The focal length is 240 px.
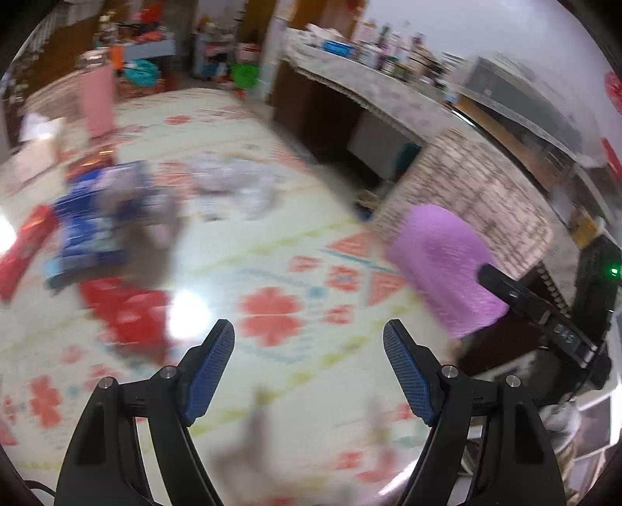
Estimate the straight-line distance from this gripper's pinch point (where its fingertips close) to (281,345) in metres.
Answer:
0.07

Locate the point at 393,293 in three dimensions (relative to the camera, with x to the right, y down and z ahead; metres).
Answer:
(0.091, 0.037, 0.245)

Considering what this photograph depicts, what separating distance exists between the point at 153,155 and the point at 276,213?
0.730 feet

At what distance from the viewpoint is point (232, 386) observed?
0.15 m

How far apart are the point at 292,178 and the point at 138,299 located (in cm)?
24.3

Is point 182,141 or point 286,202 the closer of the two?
point 286,202

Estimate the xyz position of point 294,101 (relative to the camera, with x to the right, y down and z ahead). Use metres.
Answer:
(-0.102, -1.020, 1.300)

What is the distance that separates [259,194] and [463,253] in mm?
369

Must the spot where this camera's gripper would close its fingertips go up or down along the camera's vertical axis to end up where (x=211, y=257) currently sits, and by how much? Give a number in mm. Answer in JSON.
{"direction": "up", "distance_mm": 37}

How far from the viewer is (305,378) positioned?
0.17 meters

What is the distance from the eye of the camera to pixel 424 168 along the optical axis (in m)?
0.55

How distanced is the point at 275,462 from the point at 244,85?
3.21m

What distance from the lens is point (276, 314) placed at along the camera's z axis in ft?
0.65

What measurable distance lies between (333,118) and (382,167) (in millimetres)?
504

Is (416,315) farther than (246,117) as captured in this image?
No

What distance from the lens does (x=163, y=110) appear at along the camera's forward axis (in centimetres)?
37.3

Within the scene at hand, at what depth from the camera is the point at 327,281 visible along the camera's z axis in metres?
0.23

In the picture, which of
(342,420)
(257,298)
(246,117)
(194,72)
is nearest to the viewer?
(342,420)

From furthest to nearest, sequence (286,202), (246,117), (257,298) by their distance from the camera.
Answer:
(246,117), (286,202), (257,298)

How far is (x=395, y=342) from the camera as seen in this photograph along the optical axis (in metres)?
0.10

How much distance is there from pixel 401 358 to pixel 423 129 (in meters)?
0.97

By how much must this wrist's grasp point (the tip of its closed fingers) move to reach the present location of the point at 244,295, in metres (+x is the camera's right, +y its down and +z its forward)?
(-0.056, -0.003, 0.069)

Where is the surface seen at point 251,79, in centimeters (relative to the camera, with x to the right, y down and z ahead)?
(-71.7, -220.1, 225.7)

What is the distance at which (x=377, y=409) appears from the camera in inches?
6.59

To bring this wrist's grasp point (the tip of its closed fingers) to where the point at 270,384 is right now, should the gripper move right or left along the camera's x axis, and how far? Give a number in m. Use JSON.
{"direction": "left", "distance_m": 0.030}

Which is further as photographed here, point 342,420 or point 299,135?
point 299,135

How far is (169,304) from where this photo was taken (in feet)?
0.57
